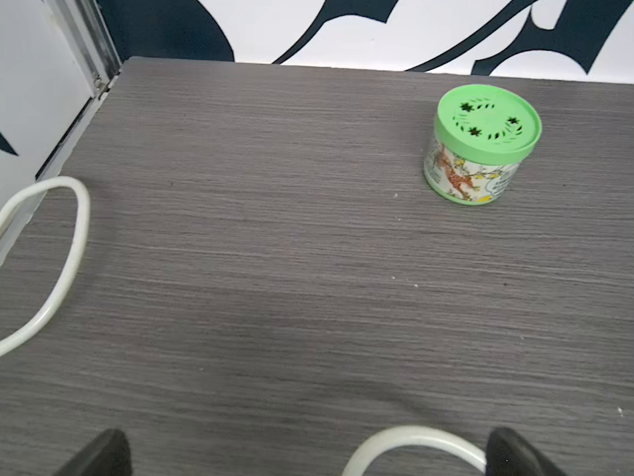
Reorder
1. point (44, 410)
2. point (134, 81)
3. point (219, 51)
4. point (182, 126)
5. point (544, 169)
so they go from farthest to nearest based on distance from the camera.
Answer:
1. point (219, 51)
2. point (134, 81)
3. point (182, 126)
4. point (544, 169)
5. point (44, 410)

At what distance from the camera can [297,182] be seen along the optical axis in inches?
11.67

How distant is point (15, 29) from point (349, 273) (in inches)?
14.30

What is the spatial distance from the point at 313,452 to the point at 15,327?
0.191m

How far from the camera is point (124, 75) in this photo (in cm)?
38.0

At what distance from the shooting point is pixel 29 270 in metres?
0.243

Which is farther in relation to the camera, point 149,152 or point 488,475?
point 149,152

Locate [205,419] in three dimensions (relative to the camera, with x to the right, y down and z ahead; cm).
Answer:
(-5.9, 8.9, 19.3)

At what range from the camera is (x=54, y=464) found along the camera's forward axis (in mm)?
178

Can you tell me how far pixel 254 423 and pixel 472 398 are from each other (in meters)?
0.117

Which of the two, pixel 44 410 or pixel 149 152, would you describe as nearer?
pixel 44 410

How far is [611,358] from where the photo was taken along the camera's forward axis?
22.2 centimetres

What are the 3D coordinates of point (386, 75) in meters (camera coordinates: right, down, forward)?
(0.071, -0.157, 0.390)

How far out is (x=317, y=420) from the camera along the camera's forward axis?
0.195 meters

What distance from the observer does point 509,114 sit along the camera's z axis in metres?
0.259

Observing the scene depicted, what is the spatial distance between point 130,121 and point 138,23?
0.119m

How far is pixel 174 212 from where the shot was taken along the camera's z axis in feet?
0.903

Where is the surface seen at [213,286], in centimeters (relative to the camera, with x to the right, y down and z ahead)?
(-6.8, 2.9, 24.0)

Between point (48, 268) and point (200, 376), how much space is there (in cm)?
13.4

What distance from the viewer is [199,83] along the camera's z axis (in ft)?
1.230

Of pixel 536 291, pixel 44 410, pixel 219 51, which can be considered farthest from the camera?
pixel 219 51

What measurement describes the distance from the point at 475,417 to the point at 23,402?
24.2cm

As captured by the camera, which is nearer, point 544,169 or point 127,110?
point 544,169
